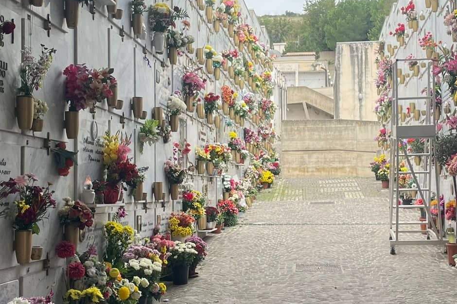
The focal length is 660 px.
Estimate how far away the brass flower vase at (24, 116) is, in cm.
548.0
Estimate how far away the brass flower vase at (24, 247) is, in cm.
539.8
